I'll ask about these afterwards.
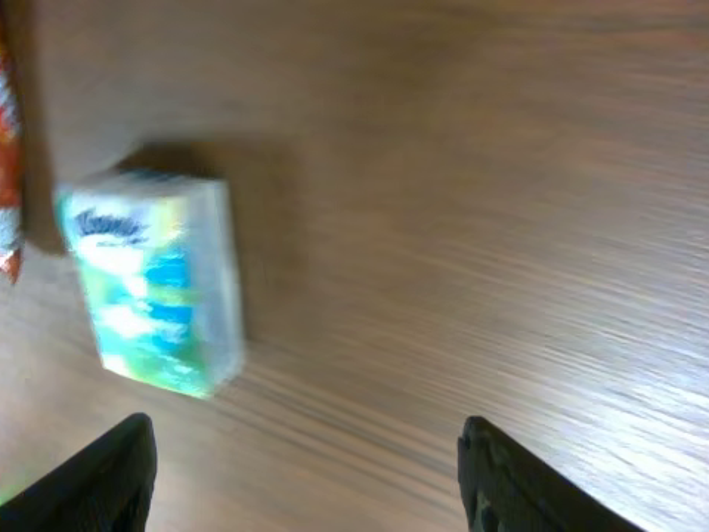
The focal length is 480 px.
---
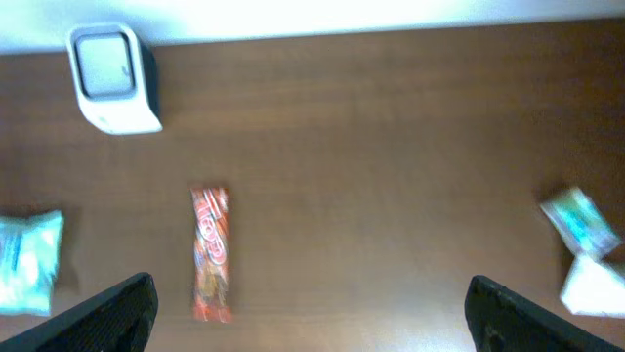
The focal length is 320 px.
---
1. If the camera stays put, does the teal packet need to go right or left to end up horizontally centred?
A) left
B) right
A
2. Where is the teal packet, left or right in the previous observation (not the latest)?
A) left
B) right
A
